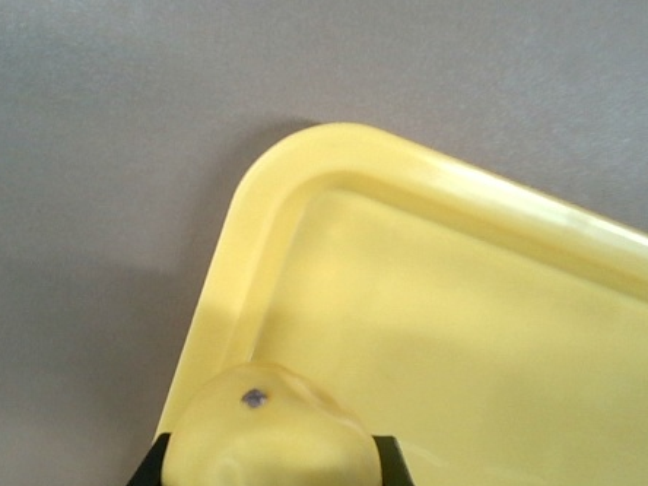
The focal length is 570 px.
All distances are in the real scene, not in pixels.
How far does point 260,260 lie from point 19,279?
9.2 cm

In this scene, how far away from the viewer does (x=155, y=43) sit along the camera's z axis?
0.629 feet

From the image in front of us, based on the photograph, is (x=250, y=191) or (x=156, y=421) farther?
(x=156, y=421)

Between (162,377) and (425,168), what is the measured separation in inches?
5.09

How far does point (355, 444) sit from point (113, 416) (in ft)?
0.457

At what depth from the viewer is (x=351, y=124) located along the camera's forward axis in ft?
0.627

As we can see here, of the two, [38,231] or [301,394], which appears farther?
[38,231]

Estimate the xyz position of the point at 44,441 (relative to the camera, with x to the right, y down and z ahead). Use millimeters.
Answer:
(-116, 82, 227)

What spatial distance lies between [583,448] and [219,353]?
15.7cm

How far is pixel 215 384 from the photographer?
136mm

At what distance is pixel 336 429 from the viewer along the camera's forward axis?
12.6 cm

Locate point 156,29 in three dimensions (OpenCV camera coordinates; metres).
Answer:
(-0.056, -0.071, 0.191)

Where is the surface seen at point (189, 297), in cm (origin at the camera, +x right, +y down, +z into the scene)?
(-5.2, 2.1, 21.4)

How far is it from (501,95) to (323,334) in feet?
0.352

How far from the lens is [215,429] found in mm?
122

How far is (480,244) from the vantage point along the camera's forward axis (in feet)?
0.688

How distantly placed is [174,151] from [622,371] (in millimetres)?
195

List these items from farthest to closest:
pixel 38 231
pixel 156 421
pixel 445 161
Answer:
pixel 156 421 > pixel 38 231 > pixel 445 161

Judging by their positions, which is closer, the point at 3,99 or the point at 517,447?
the point at 3,99

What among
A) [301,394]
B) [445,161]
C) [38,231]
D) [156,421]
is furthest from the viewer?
[156,421]

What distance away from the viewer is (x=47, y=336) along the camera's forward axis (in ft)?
0.707

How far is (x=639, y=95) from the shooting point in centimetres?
19.8

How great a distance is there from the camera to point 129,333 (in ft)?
0.708
